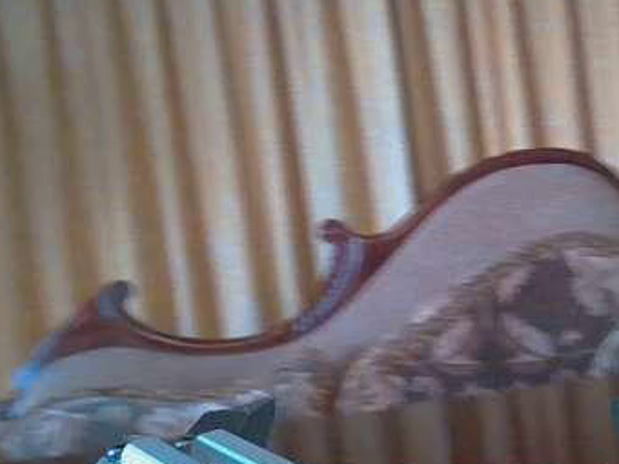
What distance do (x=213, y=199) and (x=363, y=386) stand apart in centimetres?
105.1

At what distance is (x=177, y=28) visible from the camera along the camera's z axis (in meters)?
2.370

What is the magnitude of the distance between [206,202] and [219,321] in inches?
15.35

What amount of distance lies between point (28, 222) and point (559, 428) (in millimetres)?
2228

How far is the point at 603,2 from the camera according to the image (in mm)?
2260

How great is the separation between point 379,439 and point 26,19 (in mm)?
2260

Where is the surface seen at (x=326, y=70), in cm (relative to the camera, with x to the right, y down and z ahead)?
(6.1, -52.2, 232.4)

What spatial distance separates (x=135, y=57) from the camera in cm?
238.6

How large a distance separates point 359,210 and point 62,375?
1.010 m

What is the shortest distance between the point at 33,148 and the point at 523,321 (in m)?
1.697

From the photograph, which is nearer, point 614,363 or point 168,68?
point 614,363

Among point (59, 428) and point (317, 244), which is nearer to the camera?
point (59, 428)

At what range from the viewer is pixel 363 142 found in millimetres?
2319

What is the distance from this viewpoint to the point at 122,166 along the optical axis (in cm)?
240.0

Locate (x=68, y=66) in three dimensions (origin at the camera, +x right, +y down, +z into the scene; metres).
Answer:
(-0.760, -0.528, 2.409)

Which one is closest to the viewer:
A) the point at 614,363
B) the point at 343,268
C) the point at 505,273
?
the point at 614,363

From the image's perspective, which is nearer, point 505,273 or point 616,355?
point 616,355

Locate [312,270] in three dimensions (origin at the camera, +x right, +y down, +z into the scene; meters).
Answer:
(0.014, 0.126, 2.345)

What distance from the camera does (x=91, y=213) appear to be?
2416 millimetres

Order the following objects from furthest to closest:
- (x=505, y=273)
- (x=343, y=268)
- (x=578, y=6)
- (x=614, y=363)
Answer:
(x=578, y=6), (x=343, y=268), (x=505, y=273), (x=614, y=363)

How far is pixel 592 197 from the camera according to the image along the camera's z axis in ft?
5.568

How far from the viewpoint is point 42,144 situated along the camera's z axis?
242.4 centimetres

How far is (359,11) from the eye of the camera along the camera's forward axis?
230.0cm
